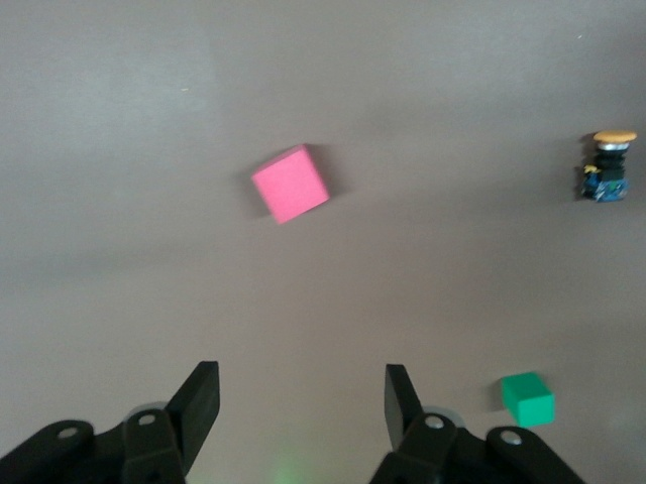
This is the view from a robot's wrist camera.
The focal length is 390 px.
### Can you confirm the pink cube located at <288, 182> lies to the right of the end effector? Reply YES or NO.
NO.

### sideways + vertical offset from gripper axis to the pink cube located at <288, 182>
Left by 2.9 cm and up by 10.7 cm.

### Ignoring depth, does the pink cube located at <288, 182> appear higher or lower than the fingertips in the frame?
Higher.

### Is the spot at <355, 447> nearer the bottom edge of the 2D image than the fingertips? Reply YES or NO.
YES.

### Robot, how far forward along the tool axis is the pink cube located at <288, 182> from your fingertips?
25.1 cm.

